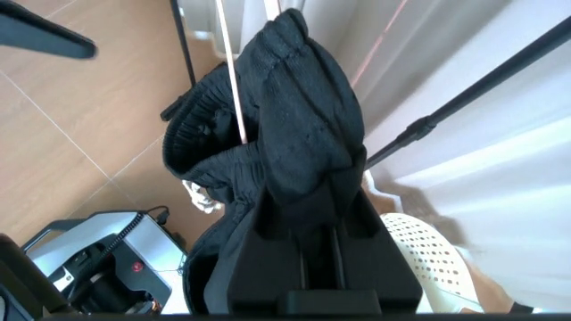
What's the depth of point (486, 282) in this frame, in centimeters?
124.3 cm
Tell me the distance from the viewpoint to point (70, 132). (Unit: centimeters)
122.0 cm
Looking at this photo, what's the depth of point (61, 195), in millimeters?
1138 mm
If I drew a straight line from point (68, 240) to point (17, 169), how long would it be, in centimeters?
53.0 cm
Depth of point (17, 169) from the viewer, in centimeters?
113.1 cm
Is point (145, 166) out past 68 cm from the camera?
yep
